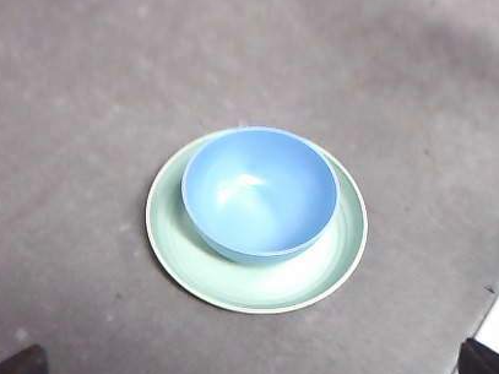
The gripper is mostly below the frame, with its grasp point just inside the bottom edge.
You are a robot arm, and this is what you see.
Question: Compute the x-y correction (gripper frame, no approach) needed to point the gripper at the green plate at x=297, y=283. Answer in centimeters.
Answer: right 3.5, down 14.9

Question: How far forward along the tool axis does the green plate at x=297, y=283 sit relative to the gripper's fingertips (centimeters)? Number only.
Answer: 33.3

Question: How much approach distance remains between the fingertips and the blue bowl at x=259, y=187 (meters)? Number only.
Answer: 0.411

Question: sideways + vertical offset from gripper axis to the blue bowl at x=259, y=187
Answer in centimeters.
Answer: right 0.2, down 8.4

